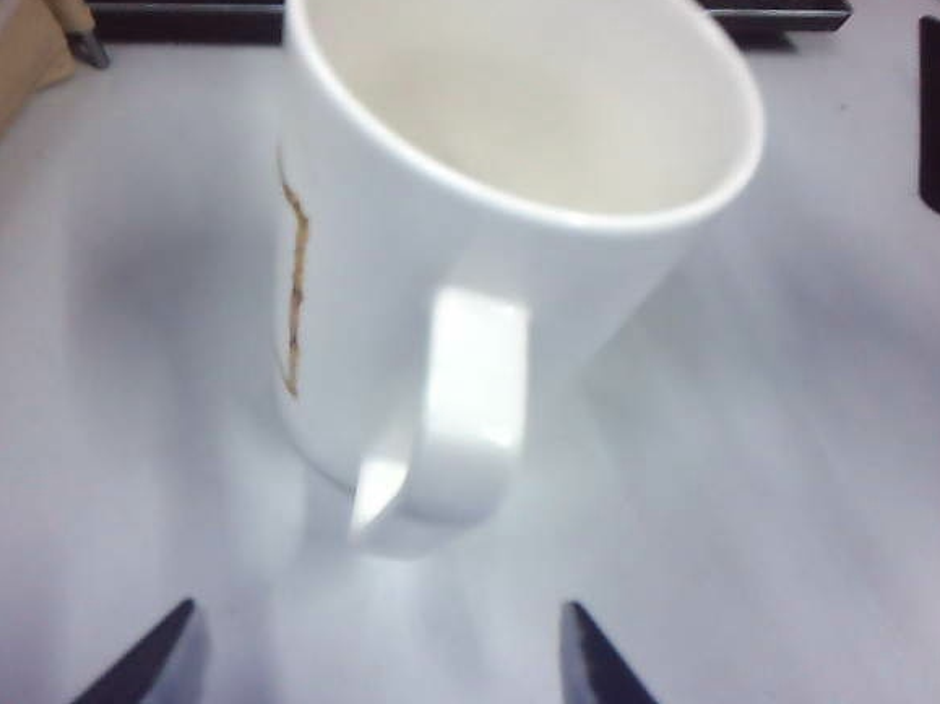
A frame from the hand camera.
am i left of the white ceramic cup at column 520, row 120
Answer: yes
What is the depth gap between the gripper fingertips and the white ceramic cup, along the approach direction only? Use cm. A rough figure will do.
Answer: 10 cm
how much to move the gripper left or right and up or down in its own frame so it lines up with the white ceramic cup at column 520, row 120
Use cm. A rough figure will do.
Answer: 2 cm to the right and 4 cm up
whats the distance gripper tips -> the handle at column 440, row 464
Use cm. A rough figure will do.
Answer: 2 cm
